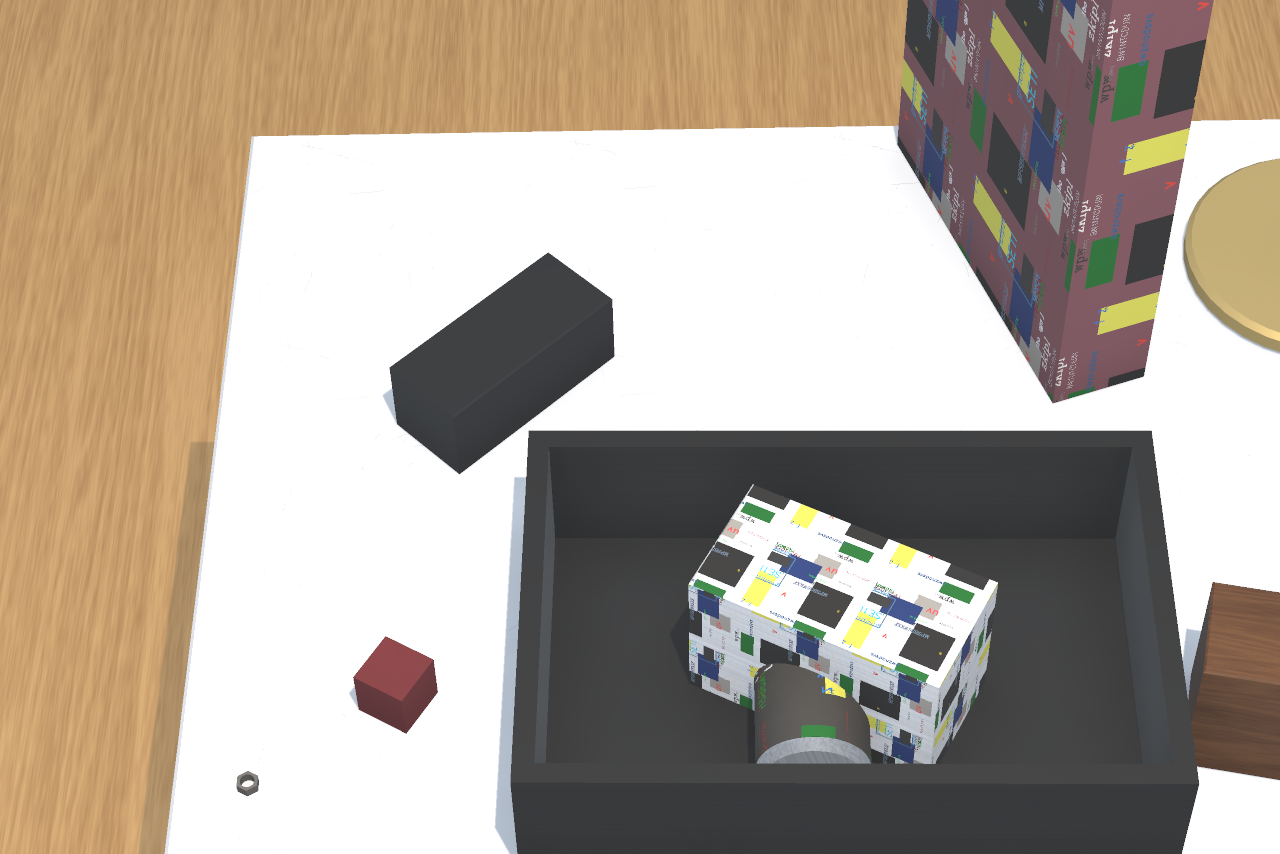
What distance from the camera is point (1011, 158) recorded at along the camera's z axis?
140.1cm

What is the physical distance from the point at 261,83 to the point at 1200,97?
954mm

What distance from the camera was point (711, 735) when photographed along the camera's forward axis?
1.311 meters

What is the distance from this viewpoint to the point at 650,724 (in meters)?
1.315

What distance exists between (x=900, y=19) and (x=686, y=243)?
4.650 feet

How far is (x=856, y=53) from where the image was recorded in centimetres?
284.7

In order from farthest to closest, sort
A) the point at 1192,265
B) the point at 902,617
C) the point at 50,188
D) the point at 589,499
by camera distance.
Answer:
the point at 50,188, the point at 1192,265, the point at 589,499, the point at 902,617

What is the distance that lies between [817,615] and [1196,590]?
0.729 ft

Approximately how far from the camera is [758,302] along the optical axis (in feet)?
4.893

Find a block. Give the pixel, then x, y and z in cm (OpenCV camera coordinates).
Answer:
(395, 684), at (-11.5, 12.1, 130.3)

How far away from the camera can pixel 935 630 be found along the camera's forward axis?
4.094ft

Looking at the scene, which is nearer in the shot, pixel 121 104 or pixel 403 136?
pixel 403 136

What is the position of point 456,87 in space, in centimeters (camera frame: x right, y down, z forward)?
(-18.7, -34.6, 282.5)

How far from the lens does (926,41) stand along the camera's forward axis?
147.3cm

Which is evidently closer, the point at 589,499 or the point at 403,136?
the point at 589,499

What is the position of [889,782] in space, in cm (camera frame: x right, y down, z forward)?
(10.9, 15.5, 120.8)

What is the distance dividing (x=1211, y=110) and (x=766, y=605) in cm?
165.9

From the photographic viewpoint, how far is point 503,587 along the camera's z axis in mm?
1373
